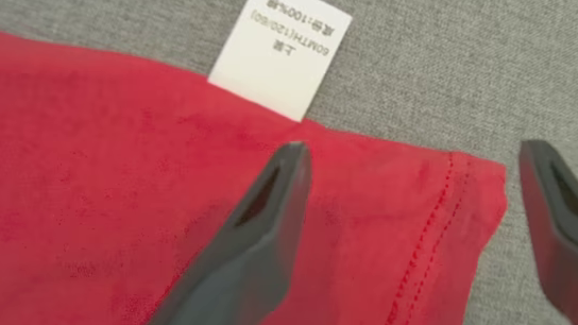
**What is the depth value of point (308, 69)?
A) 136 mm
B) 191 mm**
A

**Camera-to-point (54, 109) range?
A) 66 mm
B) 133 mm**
B

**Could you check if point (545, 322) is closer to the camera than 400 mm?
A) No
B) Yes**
B

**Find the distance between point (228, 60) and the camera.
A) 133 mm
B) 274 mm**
A

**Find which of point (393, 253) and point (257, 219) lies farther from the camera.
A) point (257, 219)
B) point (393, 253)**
B

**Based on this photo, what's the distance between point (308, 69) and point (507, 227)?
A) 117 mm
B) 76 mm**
B

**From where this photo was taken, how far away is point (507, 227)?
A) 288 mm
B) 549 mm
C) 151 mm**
C

